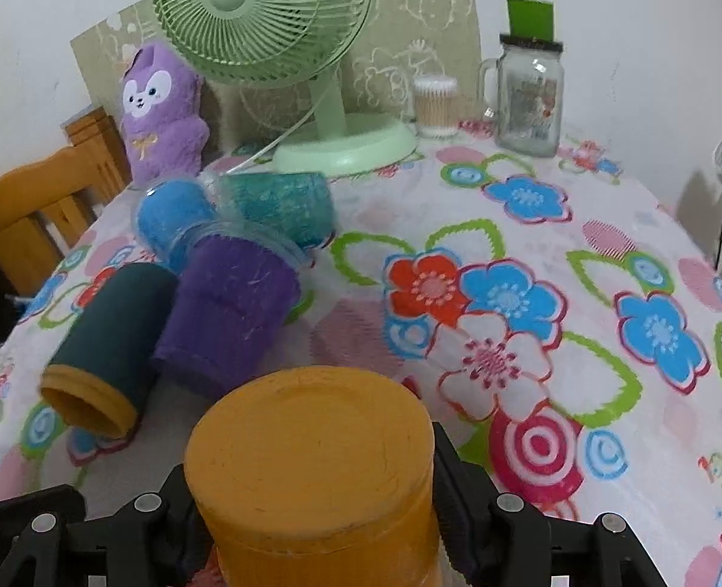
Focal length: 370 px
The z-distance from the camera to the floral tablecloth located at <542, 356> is 0.19 meters.
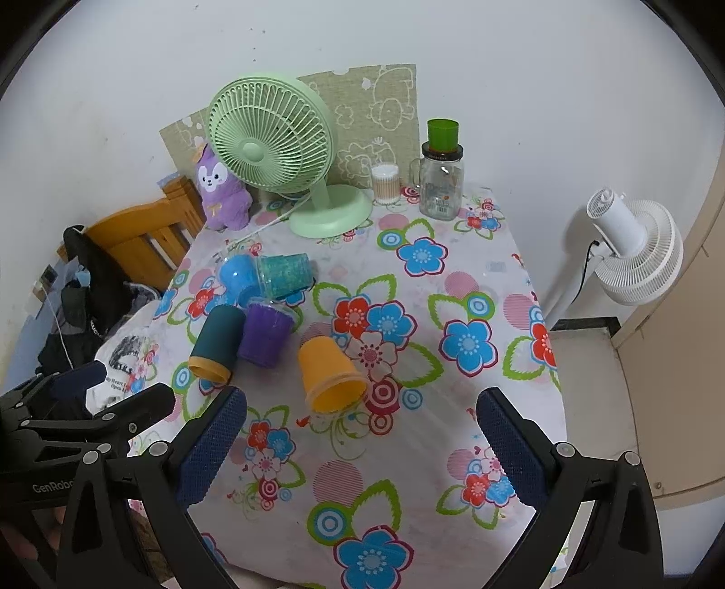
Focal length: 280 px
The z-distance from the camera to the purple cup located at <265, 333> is 0.34 meters.
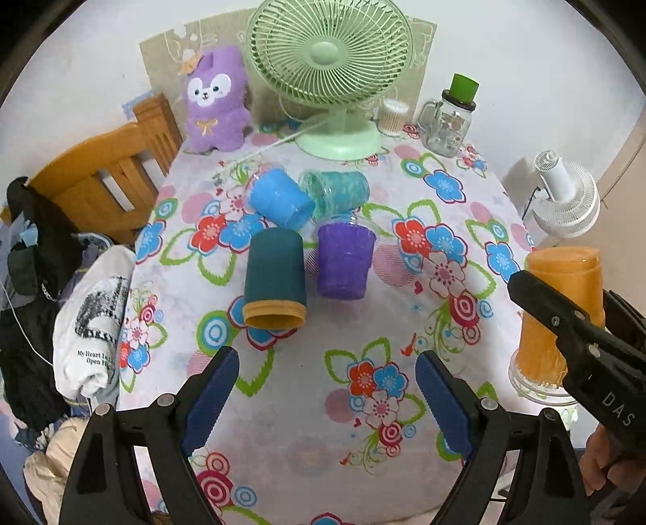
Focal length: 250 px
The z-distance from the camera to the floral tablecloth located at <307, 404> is 0.24 meters.
